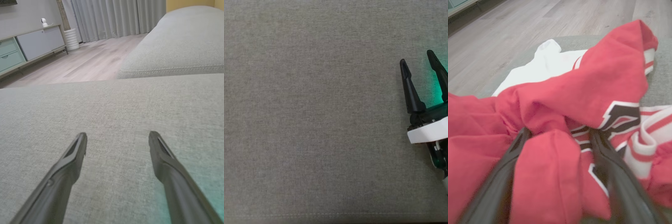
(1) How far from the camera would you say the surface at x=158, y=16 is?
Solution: 304.0 centimetres
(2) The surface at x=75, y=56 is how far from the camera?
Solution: 263.4 centimetres
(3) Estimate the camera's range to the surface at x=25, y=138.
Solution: 16.9 centimetres
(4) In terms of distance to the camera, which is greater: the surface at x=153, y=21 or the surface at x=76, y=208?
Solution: The surface at x=153, y=21
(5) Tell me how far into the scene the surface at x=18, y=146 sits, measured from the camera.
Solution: 16.1 centimetres
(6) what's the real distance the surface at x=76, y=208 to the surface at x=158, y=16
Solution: 362.1 centimetres
